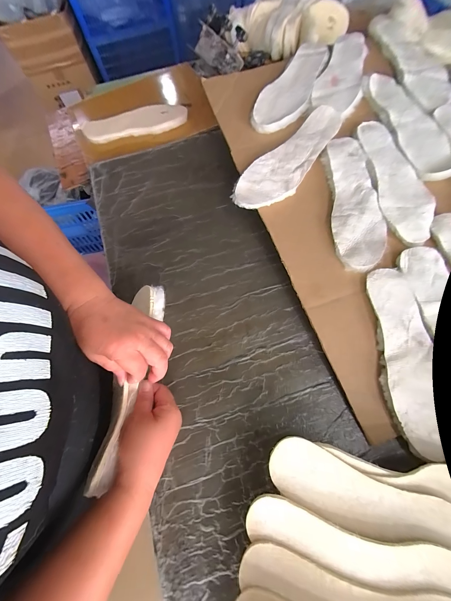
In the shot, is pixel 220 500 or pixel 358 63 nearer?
pixel 220 500

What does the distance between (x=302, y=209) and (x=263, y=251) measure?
10.5 centimetres

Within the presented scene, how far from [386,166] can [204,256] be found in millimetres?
391

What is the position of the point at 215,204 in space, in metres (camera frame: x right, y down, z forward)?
(-0.023, -0.212, 0.523)

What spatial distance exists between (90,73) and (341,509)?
2.69 m

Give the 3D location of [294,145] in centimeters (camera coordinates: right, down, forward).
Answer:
(13.6, -30.8, 47.1)

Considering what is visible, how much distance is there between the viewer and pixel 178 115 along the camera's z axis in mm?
629

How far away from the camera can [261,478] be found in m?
0.33

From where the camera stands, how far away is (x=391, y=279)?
38.9cm

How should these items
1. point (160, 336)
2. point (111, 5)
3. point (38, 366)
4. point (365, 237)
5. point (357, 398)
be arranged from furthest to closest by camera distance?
1. point (111, 5)
2. point (365, 237)
3. point (357, 398)
4. point (160, 336)
5. point (38, 366)

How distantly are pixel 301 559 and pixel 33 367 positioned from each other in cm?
31.9

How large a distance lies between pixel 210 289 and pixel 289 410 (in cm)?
24.2

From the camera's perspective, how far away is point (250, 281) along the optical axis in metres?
0.45

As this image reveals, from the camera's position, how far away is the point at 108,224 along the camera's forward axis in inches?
19.90

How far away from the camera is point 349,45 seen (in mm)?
542

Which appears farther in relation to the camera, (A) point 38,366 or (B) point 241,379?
(B) point 241,379

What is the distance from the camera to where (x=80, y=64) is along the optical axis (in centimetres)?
171.0

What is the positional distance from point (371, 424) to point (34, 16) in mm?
2651

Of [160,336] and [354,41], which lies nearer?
[160,336]

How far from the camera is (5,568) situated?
0.14 m

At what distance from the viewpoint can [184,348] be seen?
0.40 m

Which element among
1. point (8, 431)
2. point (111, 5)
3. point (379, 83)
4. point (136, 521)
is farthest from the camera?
point (111, 5)

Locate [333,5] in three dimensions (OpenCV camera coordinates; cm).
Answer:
(28.3, -77.6, 62.3)
